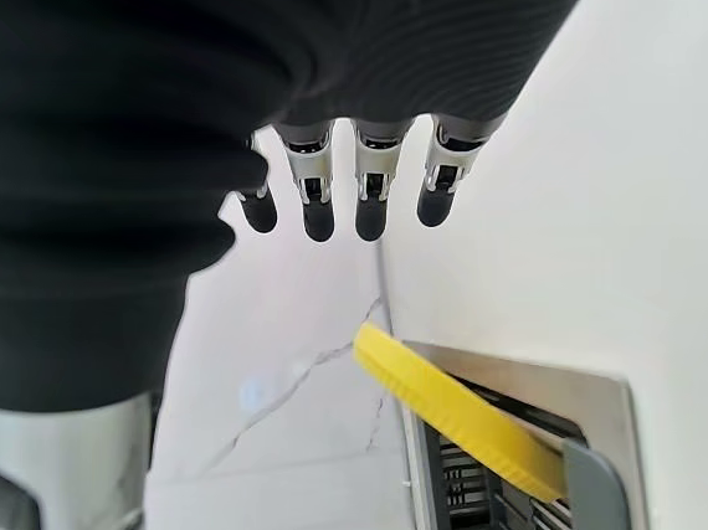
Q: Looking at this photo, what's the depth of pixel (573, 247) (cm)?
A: 17.6 centimetres
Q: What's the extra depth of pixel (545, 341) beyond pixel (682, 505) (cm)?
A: 7.9 centimetres
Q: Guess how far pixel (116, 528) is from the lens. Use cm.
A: 6.2 centimetres
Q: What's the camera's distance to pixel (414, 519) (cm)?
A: 61.4 centimetres
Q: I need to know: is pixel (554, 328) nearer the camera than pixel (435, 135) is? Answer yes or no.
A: No
